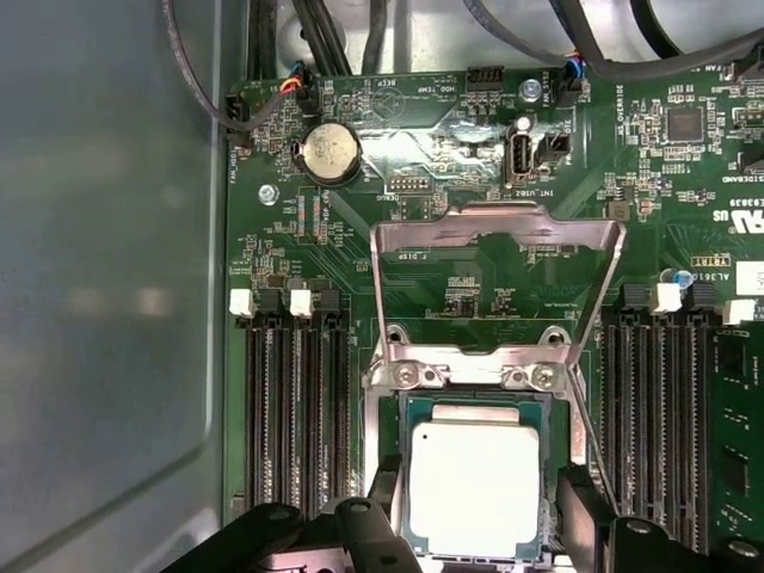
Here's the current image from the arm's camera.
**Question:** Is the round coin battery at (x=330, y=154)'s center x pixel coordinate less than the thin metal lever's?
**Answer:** yes

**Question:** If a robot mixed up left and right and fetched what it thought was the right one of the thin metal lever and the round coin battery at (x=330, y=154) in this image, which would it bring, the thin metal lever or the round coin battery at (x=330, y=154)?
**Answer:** the round coin battery

